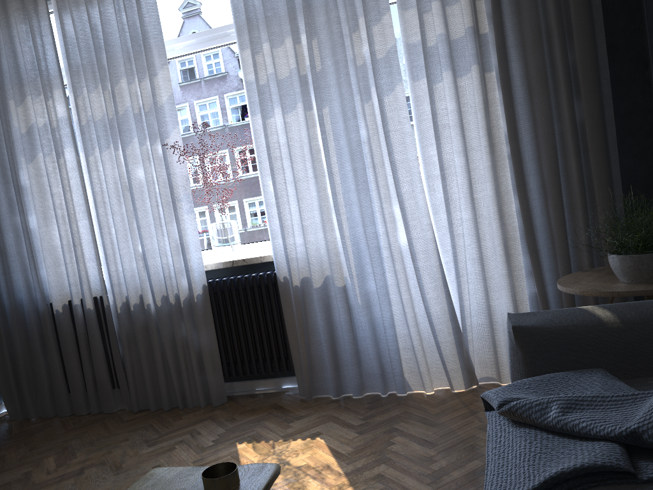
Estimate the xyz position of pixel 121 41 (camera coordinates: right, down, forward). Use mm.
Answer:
(-1162, -1206, 3204)

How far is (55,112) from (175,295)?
4.36 ft

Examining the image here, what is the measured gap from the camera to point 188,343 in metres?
3.32

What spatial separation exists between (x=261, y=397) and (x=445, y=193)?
5.30 feet

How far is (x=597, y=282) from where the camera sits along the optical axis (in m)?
2.14

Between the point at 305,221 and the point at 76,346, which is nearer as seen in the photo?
the point at 305,221

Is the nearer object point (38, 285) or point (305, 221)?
point (305, 221)

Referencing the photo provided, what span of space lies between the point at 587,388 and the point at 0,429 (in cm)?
357

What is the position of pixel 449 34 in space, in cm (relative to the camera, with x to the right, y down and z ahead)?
(61, -109, 280)

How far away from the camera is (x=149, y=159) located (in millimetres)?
3275

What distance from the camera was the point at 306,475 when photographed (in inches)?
90.4

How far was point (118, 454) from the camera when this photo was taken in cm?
285

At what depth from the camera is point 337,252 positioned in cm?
305

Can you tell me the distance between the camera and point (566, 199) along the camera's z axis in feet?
9.17

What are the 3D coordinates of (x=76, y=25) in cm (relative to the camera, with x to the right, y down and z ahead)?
(-144, -132, 326)

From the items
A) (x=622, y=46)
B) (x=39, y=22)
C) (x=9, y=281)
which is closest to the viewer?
(x=622, y=46)

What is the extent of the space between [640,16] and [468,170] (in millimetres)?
1120

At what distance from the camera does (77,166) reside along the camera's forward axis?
3441 millimetres

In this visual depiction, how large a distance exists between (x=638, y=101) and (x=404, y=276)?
1.46m

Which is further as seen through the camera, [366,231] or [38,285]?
[38,285]

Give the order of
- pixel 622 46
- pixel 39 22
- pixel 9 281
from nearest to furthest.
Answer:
pixel 622 46, pixel 39 22, pixel 9 281

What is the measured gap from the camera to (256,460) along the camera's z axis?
2515 mm

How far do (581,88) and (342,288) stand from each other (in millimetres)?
1539
